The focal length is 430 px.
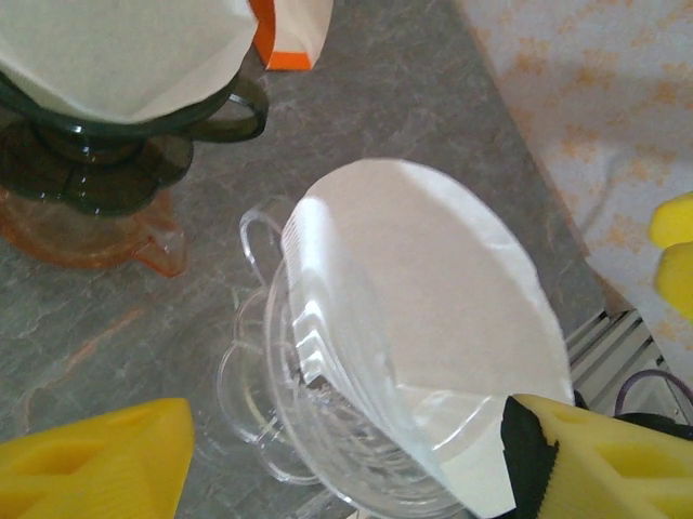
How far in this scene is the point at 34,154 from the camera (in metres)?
0.189

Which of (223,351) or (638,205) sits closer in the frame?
(223,351)

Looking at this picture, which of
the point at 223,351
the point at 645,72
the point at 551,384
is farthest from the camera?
the point at 645,72

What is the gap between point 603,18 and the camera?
0.527m

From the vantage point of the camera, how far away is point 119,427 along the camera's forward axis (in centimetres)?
7.6

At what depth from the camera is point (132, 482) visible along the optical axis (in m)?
0.070

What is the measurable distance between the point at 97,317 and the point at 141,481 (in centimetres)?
22.4

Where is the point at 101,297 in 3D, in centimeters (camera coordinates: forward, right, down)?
(26.9, -15.2, 2.4)

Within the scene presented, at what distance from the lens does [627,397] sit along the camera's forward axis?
1.705 feet

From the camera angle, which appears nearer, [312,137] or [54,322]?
[54,322]

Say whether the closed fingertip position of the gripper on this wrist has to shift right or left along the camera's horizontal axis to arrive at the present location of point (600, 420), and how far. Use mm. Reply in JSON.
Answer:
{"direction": "right", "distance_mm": 46}

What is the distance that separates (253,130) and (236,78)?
3.2cm

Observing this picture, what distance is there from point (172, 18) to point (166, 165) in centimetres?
7.2

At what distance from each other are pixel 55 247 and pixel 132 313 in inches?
2.36

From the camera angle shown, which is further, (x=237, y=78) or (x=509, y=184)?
(x=509, y=184)

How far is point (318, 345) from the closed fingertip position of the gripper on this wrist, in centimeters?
2.8

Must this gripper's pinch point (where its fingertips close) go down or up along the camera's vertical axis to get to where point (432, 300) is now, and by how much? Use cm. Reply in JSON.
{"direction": "up", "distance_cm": 1.9}

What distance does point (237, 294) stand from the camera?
1.032 ft

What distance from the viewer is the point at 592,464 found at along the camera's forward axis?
6.3cm

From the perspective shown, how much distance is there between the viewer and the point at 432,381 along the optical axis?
0.541ft

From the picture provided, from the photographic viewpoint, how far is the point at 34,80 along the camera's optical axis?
0.406 ft

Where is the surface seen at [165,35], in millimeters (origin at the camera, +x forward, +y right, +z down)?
(179, -75, -96)

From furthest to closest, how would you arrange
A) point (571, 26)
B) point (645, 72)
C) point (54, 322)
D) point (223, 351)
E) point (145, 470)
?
1. point (571, 26)
2. point (645, 72)
3. point (223, 351)
4. point (54, 322)
5. point (145, 470)

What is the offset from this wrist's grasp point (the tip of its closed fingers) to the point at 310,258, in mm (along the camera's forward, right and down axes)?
(23, -10, -35)

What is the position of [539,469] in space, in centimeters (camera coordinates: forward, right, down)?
(7.7, 3.6, 3.8)

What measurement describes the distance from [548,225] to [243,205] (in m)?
0.410

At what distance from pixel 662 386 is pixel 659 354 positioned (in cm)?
4.8
